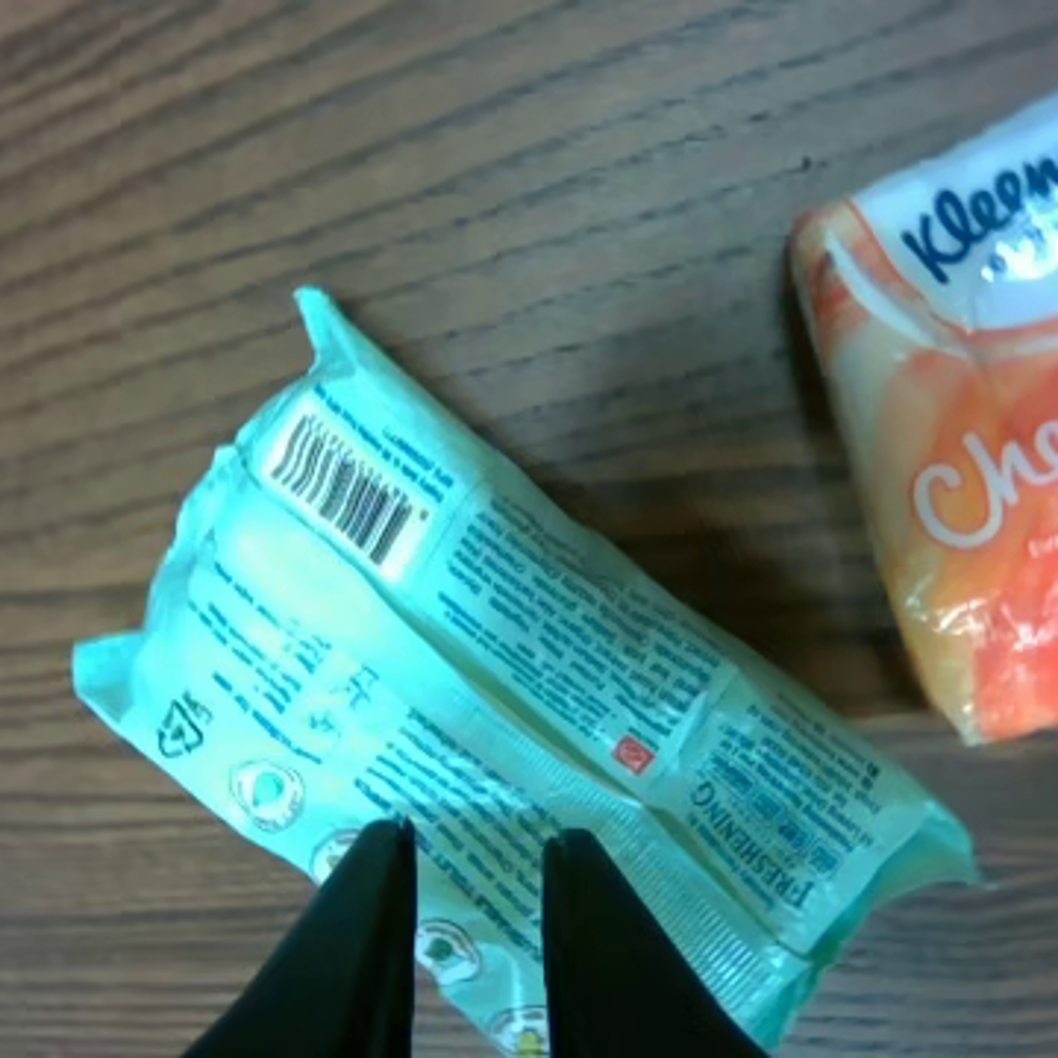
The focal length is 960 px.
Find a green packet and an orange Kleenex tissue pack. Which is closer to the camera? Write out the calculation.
Green packet: pixel (409, 656), depth ≈ 14.2 cm
Orange Kleenex tissue pack: pixel (1056, 292), depth ≈ 11.4 cm
Depths: 11.4 < 14.2
Answer: orange Kleenex tissue pack
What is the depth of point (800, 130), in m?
0.142
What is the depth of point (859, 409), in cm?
12.2
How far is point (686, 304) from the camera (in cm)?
14.9
